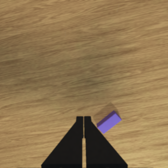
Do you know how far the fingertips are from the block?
Estimated at 16.1 cm.

